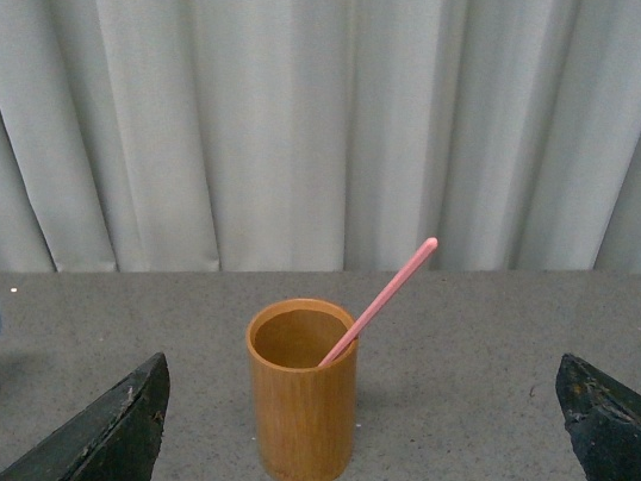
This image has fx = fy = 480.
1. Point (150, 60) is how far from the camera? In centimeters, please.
Somewhere near 50.9 cm.
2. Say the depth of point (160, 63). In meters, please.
I'd estimate 0.513 m.
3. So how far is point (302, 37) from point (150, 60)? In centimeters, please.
The distance is about 16.3 cm.
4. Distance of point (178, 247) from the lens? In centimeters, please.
That's 63.4 cm.
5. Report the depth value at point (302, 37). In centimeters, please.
Roughly 50.5 cm.
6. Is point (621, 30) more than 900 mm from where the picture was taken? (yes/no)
No
